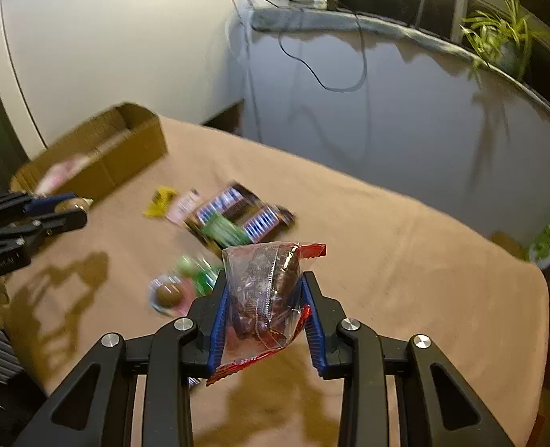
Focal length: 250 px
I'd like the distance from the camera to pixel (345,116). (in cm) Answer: Somewhere near 63.7 centimetres.
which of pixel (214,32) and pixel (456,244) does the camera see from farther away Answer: Pixel (214,32) is deeper.
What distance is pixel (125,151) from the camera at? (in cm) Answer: Pixel (125,151) sits about 26.8 centimetres away.
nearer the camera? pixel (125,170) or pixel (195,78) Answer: Pixel (125,170), by the look of it.
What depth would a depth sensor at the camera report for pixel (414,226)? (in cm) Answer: About 25.1 centimetres.
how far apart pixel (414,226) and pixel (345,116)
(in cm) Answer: Around 49.7 centimetres, point to point.
